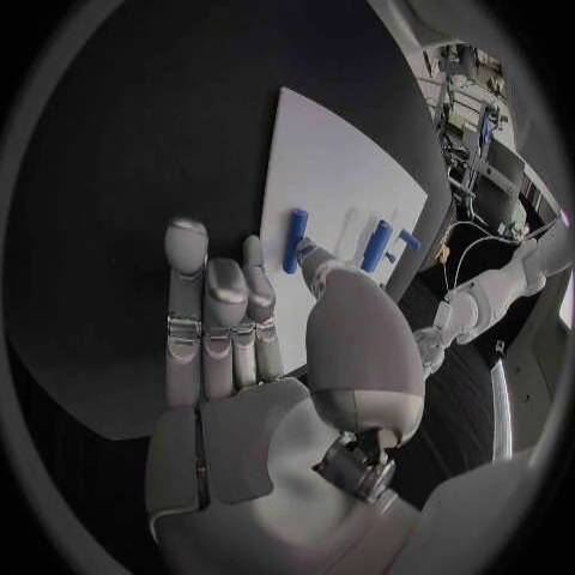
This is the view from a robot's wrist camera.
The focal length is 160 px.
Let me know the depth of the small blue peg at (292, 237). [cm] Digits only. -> 13.7
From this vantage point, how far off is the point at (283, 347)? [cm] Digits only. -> 26.9
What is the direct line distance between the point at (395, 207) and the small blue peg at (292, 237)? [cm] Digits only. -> 20.9
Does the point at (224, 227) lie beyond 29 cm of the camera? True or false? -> False.
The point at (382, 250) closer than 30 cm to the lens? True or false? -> True.
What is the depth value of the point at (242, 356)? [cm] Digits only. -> 10.4
